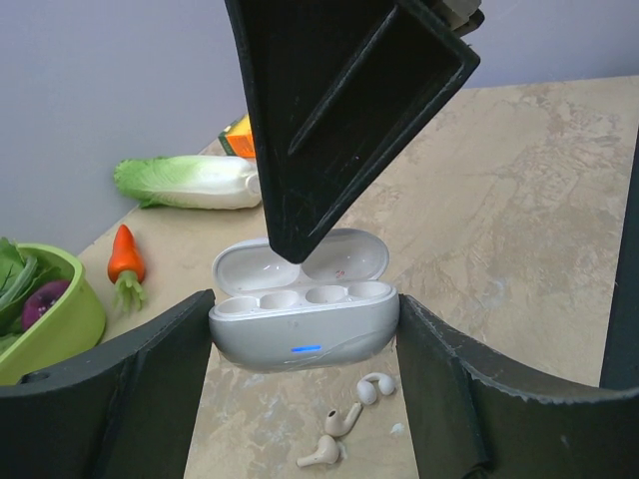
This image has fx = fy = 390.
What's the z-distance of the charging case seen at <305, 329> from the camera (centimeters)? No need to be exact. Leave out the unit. 13
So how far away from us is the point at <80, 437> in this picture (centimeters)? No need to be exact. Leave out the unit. 7
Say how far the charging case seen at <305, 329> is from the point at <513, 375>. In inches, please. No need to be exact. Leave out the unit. 3
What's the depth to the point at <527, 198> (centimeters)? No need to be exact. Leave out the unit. 39
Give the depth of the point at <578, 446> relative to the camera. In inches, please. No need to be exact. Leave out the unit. 2
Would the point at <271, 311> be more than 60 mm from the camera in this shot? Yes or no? Yes.
